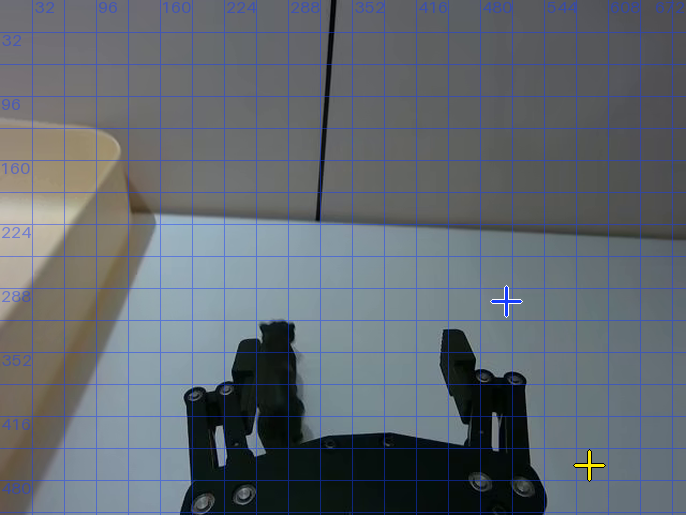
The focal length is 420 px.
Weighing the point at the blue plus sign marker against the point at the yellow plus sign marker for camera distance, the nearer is the point at the yellow plus sign marker.
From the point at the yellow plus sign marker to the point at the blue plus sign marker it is 14cm.
